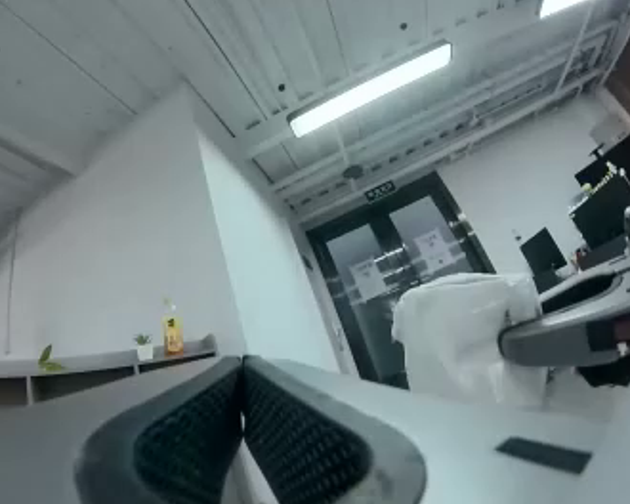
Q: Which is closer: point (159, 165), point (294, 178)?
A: point (159, 165)
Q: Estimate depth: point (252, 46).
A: ~4.8ft
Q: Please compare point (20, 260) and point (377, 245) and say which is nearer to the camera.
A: point (20, 260)
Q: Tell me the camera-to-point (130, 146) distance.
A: ~4.7ft
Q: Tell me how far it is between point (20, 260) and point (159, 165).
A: ~5.1ft
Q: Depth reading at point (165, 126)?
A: ~4.6ft
